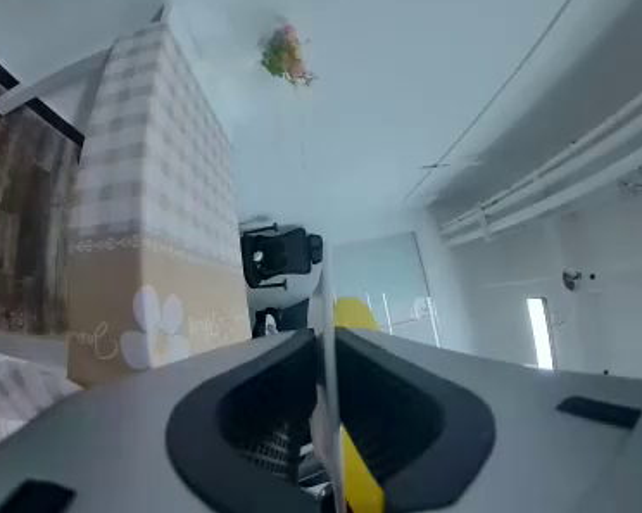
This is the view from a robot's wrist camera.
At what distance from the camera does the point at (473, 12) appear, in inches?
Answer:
Roughly 22.6 inches.
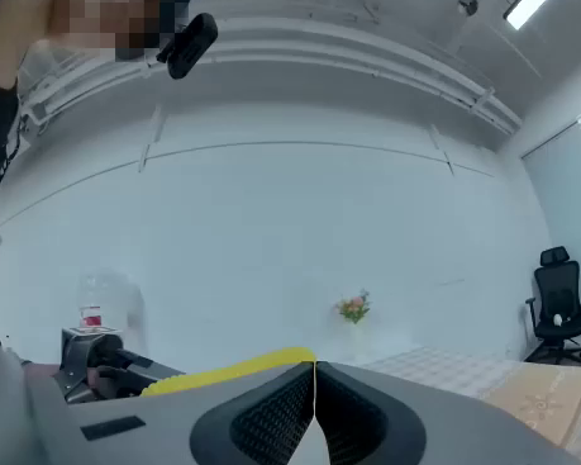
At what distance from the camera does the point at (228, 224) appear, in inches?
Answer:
Roughly 42.3 inches.
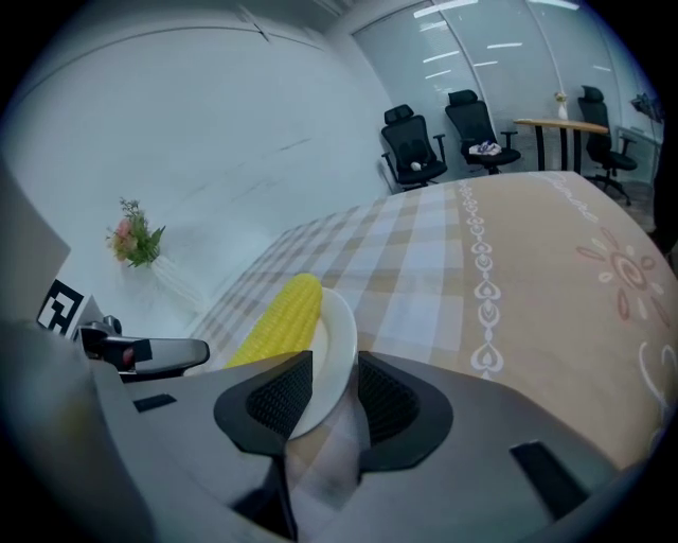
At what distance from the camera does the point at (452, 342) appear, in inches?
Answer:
Roughly 3.2 inches.
